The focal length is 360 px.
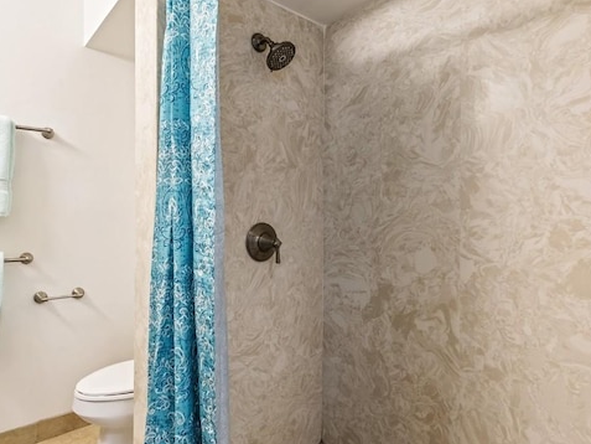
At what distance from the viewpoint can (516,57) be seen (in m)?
1.20

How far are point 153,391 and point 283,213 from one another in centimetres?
85

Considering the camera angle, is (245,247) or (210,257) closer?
(210,257)

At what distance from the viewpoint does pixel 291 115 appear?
1.60 m

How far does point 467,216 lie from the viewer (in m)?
1.29

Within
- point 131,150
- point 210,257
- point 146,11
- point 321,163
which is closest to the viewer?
point 210,257

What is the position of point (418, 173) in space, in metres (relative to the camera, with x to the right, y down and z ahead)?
(0.46, -0.19, 1.41)

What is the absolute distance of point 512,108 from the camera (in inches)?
47.2

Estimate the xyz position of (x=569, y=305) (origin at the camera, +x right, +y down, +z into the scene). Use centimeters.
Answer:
(78, 24, 109)

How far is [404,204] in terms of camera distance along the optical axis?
1.45 meters

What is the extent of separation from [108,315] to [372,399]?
150cm

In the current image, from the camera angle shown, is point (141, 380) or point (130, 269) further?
point (130, 269)

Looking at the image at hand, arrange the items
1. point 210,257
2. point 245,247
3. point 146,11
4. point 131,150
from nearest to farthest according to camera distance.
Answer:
point 210,257 < point 146,11 < point 245,247 < point 131,150

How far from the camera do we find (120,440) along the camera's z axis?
161 centimetres

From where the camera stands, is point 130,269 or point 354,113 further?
point 130,269

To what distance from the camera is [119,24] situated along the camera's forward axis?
1711 millimetres

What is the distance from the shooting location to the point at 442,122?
1348 mm

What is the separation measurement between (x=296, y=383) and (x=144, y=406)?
2.25 ft

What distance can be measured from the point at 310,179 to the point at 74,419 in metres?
1.82

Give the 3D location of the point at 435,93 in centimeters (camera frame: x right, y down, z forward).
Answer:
(51, -47, 137)

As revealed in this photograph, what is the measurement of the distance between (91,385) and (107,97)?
152 cm

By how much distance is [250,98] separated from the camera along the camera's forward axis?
1.46 m

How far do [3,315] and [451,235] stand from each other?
2.06 m
